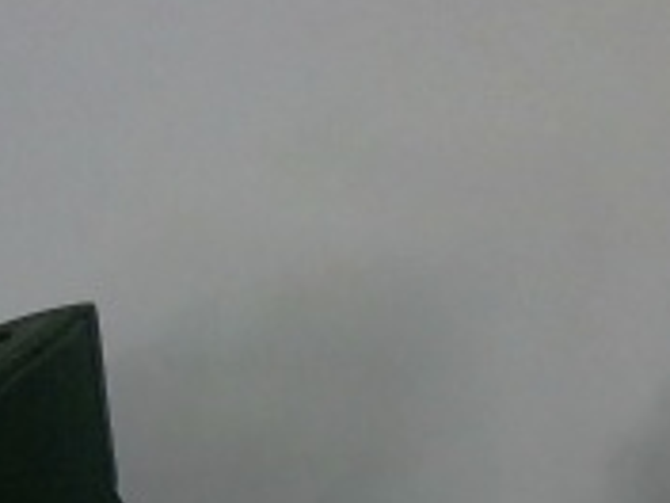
Between the surface at column 249, row 386 and the surface at column 85, row 161, which is nearer the lens?

surface at column 249, row 386

Between the surface at column 314, row 1 and the surface at column 340, row 314, which is nearer the lens?

surface at column 340, row 314

Between the surface at column 245, row 43 and the surface at column 260, row 344, which is nearer the lens?

surface at column 260, row 344

the depth at the surface at column 405, row 192? Report lengths in millimeters. Number only.

167

Give the 3D distance separating the surface at column 314, row 1 and the surface at column 245, row 43. Report lengths in millimeters. Number only.

22

